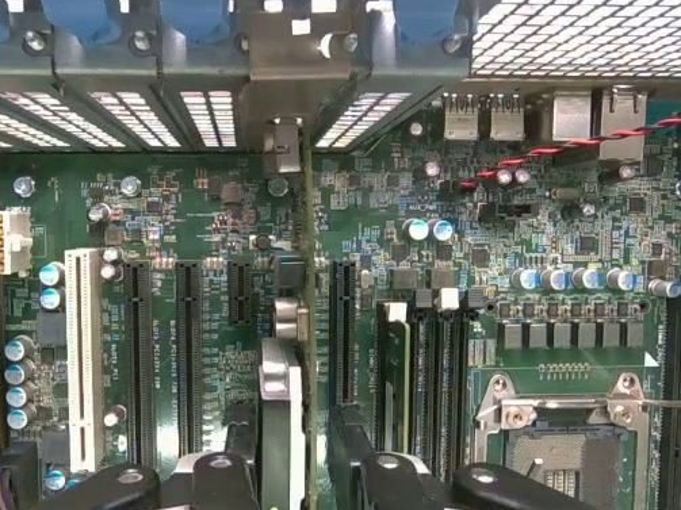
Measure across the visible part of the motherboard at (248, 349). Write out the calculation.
Physical size ≈ 27.4 cm
Edge pixels: (8, 375), (669, 305)
Size in the image = sqrt((669 - 8)^2 + (375 - 305)^2) = 665 px
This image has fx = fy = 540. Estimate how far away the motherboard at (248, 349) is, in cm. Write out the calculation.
Depth = focal length * physical size / size in the image = 540 * 27.4 / 665 = 22.2 cm
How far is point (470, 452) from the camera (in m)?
0.222
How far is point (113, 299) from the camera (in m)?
0.213
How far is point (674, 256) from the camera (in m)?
0.223
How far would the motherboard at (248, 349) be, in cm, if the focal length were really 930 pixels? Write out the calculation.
Depth = focal length * physical size / size in the image = 930 * 27.4 / 665 = 38.3 cm
